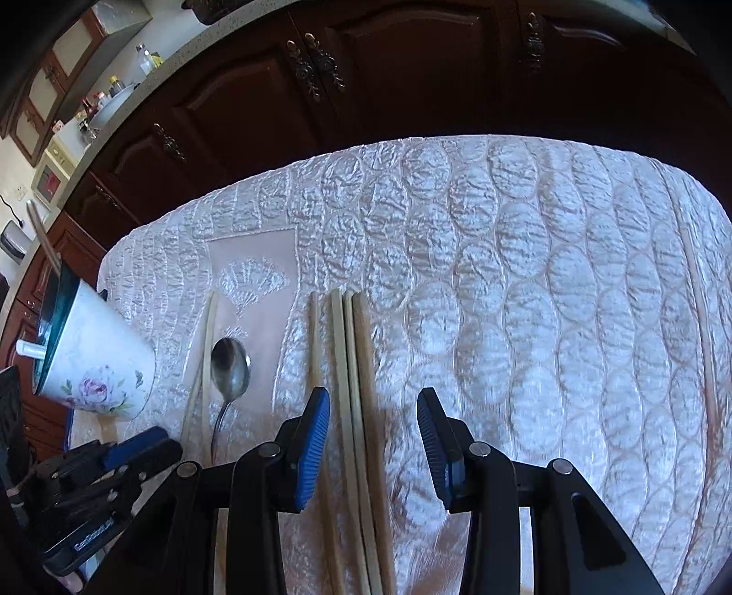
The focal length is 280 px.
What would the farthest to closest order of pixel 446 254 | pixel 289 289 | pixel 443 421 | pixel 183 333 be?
1. pixel 183 333
2. pixel 289 289
3. pixel 446 254
4. pixel 443 421

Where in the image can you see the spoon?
[230, 366]

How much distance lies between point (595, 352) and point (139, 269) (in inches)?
17.00

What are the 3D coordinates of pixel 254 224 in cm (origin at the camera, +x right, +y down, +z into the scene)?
(-8.9, -7.8, 19.6)

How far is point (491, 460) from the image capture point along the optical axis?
71 millimetres

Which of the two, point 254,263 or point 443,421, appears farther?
point 254,263

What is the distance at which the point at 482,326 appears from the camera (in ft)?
0.47

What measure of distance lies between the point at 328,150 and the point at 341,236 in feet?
1.66

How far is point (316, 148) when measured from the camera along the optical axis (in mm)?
541

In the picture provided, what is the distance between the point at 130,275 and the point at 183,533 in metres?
0.36

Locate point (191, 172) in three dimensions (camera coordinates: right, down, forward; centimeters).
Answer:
(-47.9, -41.5, 57.0)

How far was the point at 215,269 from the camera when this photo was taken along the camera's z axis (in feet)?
0.72

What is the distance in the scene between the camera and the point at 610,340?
0.12m

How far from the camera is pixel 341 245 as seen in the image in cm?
17.7

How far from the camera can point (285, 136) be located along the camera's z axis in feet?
1.67

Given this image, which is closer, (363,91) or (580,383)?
(580,383)

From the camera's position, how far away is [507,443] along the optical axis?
0.12 metres

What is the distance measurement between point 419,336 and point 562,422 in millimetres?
92
